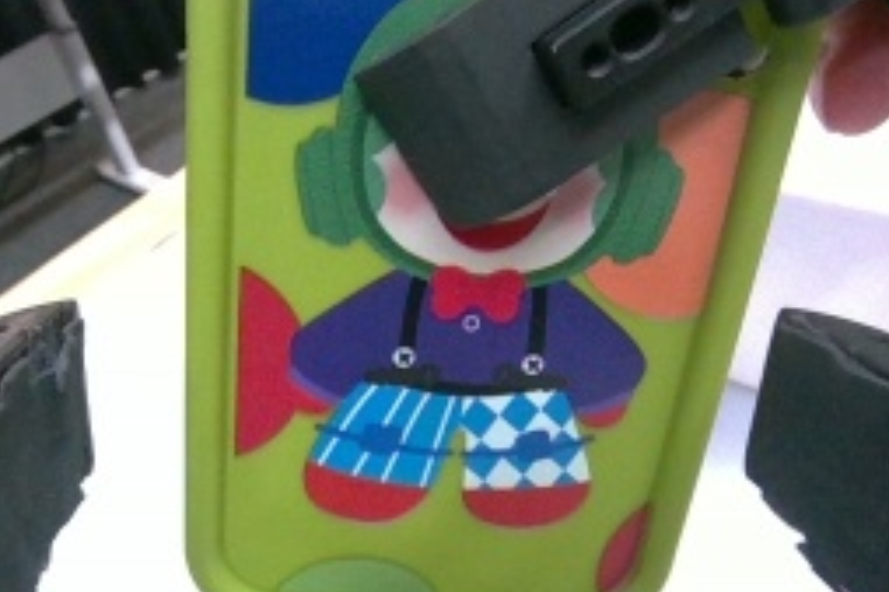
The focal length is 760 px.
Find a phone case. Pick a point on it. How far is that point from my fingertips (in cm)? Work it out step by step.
Where the fingertips would meet: at (414, 367), depth ≈ 11.4 cm
Phone case: at (456, 380), depth ≈ 9.9 cm
Forward = object depth - fingertip depth = 9.9 - 11.4 = -1.5 cm
Right of the fingertips ≈ 0.4 cm
Down from the fingertips ≈ 0.1 cm
Distance = sqrt(forward^2 + right^2 + down^2) = sqrt((-1.5)^2 + 0.4^2 + 0.1^2) = 1.6 cm
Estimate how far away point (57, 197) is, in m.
1.970
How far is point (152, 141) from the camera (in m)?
2.105
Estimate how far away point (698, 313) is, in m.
0.099
